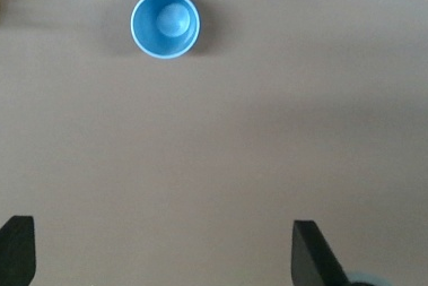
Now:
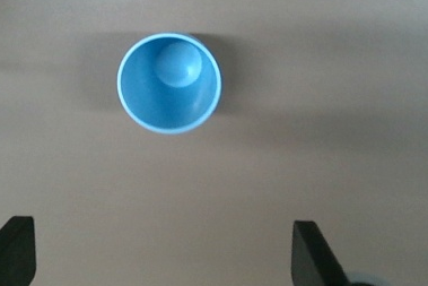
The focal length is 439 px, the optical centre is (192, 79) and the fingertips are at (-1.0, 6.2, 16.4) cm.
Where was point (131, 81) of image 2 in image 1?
[139, 26]
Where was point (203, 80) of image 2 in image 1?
[191, 29]
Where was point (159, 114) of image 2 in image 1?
[158, 46]
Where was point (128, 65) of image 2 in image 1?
[137, 13]
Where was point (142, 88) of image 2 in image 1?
[147, 33]
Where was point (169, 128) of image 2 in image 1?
[165, 54]
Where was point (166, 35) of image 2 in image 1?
out of view
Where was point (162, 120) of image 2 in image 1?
[160, 49]
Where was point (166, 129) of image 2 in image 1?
[163, 55]
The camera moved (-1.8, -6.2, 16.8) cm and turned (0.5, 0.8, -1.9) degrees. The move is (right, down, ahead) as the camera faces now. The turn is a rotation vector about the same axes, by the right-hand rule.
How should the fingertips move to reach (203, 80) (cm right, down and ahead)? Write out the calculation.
Same point in image 1: (191, 29)
Lens distortion: small
Corrected for the turn = (191, 29) rotated by (-0.5, -0.8, 1.9) degrees = (186, 33)
Parallax in y = 33 - 80 = -47 px
Pixels from centre = 33 - 79 = -46 px
Depth = (focal length * move down - pixels from centre * move ahead) / parallax = (439 * (-6.2) - (-46) * 16.8) / (-47) = (-2721.8 - (-772.8)) / (-47) = -1949 / (-47) = 41.5 cm
Right of the camera = (x - centre x) * depth / focal length = (203 - 192) * 41.5 / 439 = 1.0 cm
Down from the camera = (y - centre y) * depth / focal length = (80 - 79) * 41.5 / 439 = 0.1 cm
From the fingertips = (right, down, depth) - fingertips = (1.0, 0.1, 41.5) - (-1.0, 6.2, 16.4) = (2.0, -6.1, 25.1) cm
Between the fingers? no
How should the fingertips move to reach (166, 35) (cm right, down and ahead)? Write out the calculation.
Same point in image 1: out of view, so can't triangulate
Depth by eye ≈ 33.0 cm
Right of the camera = (x - centre x) * depth / focal length = (166 - 192) * 33.0 / 439 = -2.0 cm
Down from the camera = (y - centre y) * depth / focal length = (35 - 79) * 33.0 / 439 = -3.3 cm
From the fingertips = (right, down, depth) - fingertips = (-2.0, -3.3, 33.0) - (-1.0, 6.2, 16.4) = (-1.0, -9.5, 16.6) cm
Between the fingers? no
